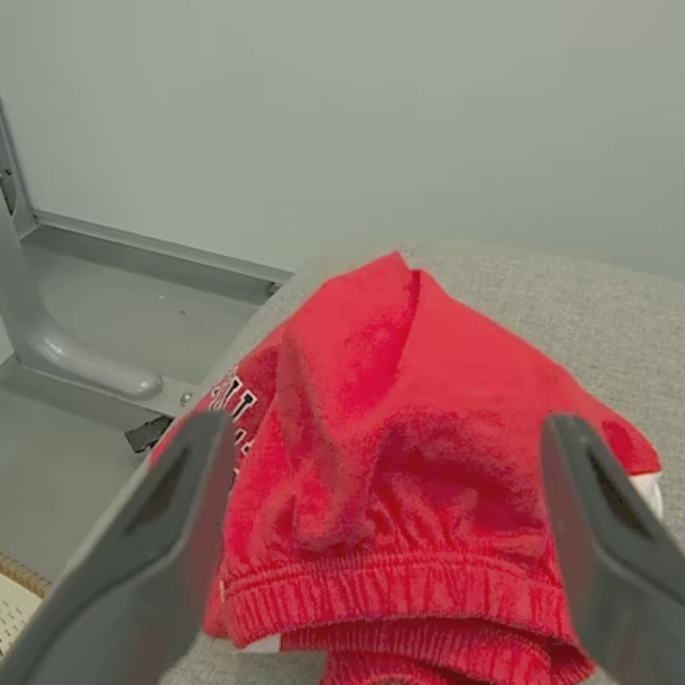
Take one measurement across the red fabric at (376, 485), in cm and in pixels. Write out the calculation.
Actual size ~ 14.8 cm
Endpoints: (245, 357), (577, 682)
Size in pixels = sqrt((577 - 245)**2 + (682 - 357)**2) = 465 px
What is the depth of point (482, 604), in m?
0.213
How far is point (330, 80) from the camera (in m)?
0.739
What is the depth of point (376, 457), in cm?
18.8
